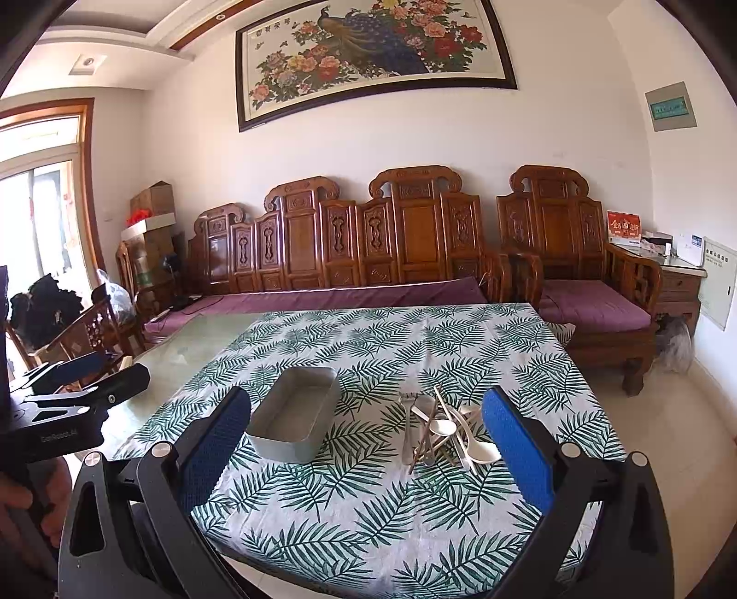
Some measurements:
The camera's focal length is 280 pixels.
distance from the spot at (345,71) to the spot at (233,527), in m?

Approximately 2.025 m.

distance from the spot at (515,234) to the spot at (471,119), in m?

Approximately 0.710 m.

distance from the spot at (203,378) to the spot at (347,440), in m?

Approximately 0.465 m.

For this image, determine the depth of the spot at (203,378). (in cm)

Approximately 66.2 cm.

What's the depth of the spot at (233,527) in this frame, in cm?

Approximately 27.9 cm.

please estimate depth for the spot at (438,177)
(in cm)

Approximately 140.1 cm.

